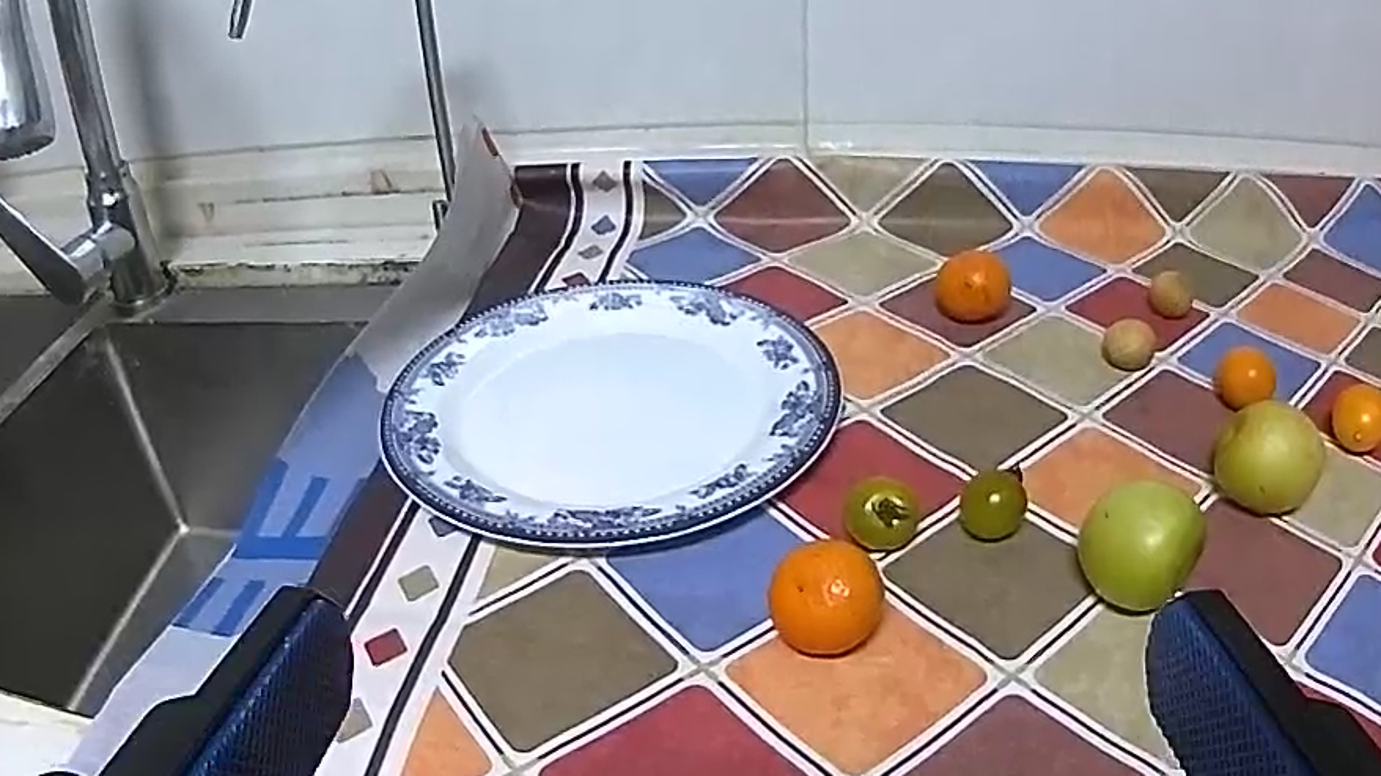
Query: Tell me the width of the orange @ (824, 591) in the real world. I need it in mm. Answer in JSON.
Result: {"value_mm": 40}
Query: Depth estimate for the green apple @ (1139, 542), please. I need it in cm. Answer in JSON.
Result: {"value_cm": 32}
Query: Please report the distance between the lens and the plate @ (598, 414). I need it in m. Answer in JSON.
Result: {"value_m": 0.46}
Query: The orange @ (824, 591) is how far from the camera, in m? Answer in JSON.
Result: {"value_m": 0.32}
